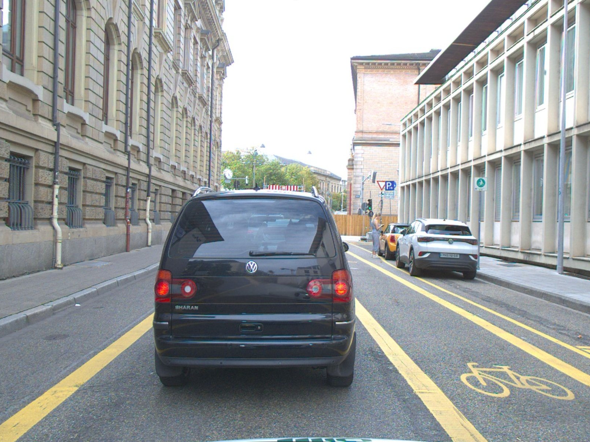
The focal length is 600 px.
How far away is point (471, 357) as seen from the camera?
267 inches

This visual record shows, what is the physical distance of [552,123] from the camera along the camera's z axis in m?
19.5

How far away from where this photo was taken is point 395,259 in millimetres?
23946

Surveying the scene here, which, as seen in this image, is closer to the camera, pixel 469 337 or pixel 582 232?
pixel 469 337

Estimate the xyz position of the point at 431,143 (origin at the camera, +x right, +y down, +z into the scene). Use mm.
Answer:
(8481, -4613, 37018)

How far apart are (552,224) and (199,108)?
27316 mm

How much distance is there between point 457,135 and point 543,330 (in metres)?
23.5

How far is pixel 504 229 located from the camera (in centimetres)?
2342

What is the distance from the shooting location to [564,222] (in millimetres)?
17798

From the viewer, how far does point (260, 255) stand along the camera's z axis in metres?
7.64

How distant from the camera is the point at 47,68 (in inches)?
569

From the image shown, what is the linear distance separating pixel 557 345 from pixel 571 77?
14.0 metres

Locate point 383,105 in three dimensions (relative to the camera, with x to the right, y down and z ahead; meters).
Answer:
(9.61, -11.98, 64.56)

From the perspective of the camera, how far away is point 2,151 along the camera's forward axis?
11893 mm

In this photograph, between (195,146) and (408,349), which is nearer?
(408,349)

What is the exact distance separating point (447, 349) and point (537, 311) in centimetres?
449

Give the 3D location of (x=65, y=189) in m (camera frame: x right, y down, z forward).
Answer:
(-6.15, -0.81, 15.92)

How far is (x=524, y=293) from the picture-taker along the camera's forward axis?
14.1 meters

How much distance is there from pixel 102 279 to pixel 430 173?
2715 centimetres

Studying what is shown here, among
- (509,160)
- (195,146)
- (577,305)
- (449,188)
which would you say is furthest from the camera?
(195,146)

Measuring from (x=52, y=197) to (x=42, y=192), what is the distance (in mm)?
597

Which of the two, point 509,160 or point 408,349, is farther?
point 509,160

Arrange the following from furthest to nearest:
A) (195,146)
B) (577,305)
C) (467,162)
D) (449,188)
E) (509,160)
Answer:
(195,146) → (449,188) → (467,162) → (509,160) → (577,305)
